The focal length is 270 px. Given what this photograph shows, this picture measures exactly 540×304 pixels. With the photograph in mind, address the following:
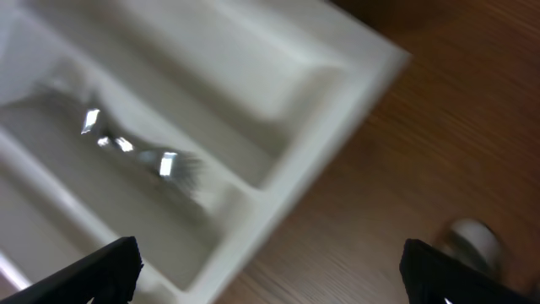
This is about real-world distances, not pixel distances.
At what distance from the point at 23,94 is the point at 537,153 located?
41.7cm

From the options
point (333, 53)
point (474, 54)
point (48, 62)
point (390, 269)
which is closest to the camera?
point (333, 53)

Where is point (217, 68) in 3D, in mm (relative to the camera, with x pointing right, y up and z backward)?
(-41, 67, -222)

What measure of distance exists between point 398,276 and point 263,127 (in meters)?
0.156

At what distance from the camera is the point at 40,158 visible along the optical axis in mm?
243

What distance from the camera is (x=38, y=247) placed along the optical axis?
0.268 meters

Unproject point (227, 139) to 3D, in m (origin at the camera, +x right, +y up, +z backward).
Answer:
(-0.033, 0.009, -0.226)

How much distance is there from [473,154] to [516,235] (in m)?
0.063

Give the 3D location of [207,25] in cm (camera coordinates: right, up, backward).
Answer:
(-4.9, 10.1, -22.1)

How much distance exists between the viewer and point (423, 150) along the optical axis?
19.5 centimetres

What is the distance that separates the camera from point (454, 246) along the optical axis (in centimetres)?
19.7

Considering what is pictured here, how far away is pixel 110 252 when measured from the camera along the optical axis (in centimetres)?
7.9

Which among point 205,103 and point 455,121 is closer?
point 455,121

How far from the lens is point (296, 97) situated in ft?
0.686

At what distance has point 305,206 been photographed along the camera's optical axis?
0.221 metres

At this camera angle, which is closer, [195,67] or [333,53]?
[333,53]

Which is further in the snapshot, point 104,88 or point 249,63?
point 104,88

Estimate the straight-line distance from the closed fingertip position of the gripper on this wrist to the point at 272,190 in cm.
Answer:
8.1

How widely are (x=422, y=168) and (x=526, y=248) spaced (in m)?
0.086

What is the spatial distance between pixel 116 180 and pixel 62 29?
13.2 centimetres

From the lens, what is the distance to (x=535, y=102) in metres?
0.176

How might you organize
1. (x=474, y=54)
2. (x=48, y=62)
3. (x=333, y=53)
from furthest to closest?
(x=48, y=62), (x=474, y=54), (x=333, y=53)

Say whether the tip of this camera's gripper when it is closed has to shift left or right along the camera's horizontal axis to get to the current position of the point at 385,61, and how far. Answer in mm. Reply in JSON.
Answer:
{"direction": "right", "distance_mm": 64}

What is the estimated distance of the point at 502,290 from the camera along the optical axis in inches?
2.38

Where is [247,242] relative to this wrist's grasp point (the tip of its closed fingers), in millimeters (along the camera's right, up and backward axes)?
(-13, -27, -90)

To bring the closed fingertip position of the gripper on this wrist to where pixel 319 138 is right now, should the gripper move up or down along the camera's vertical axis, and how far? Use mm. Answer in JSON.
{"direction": "up", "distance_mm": 42}

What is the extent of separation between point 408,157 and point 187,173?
0.179 meters
